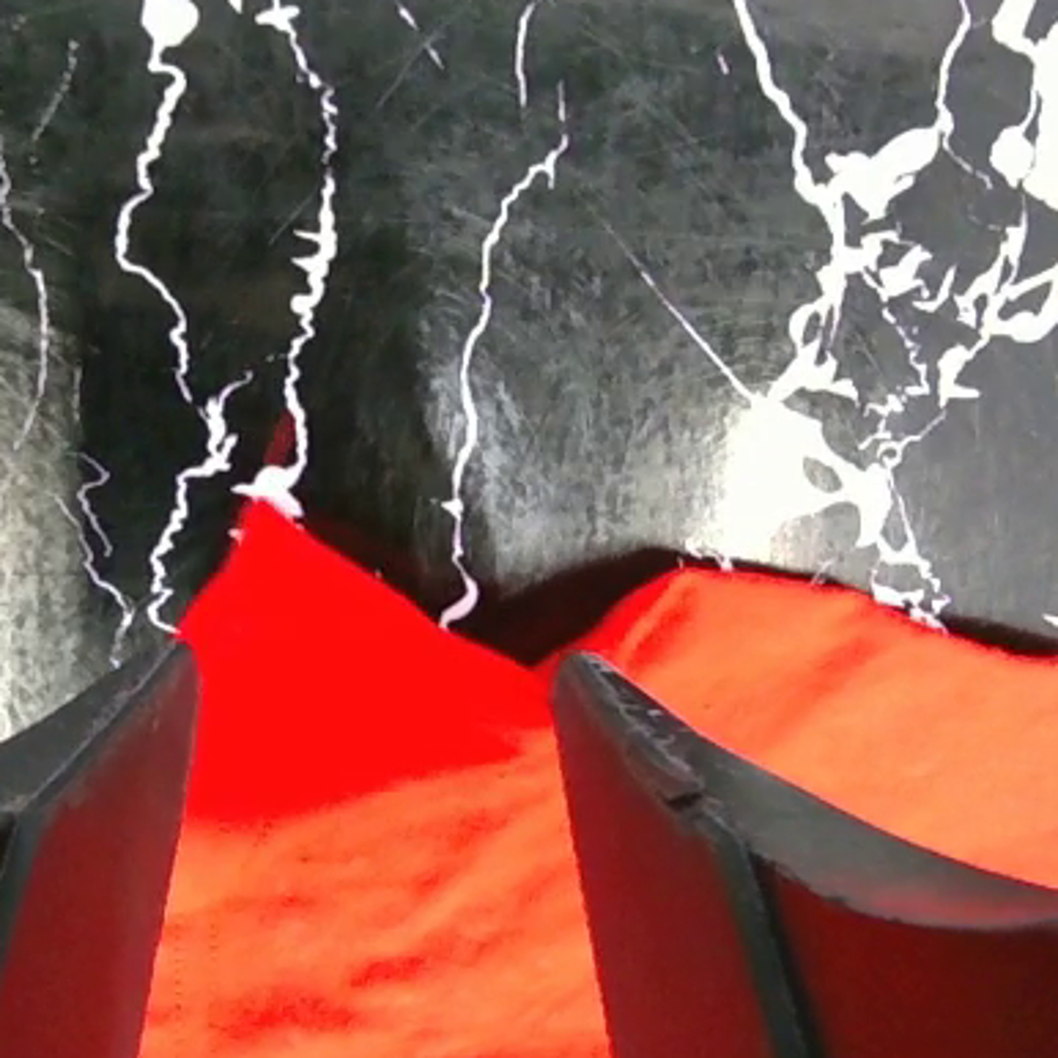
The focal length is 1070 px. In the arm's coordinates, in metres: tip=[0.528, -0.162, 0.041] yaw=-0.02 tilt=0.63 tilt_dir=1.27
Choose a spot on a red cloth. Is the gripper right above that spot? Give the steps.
Red cloth: at (374, 1010)
Where the gripper would land: (345, 620)
Offset right in the image ≈ 0.006 m
Offset up in the image ≈ -0.078 m
Image right, in the arm's axes = (cos(yaw), sin(yaw)) = (cos(-0.02), sin(-0.02)) = (1.000, -0.020)
Image up, in the arm's axes = (-sin(yaw), cos(yaw)) = (0.020, 1.000)
Move = offset right × image right + offset up × image up = 0.006 × (1.000, -0.020) + (-0.078) × (0.020, 1.000) = (0.004, -0.078) m
New position = tip + move = (0.528, -0.162) + (0.004, -0.078) = (0.532, -0.240) m
Length of the move = √(0.004² + (-0.078)²) = 0.078 m
Lined up (within 0.02 m)? 0.078 ≥ 0.02, so no
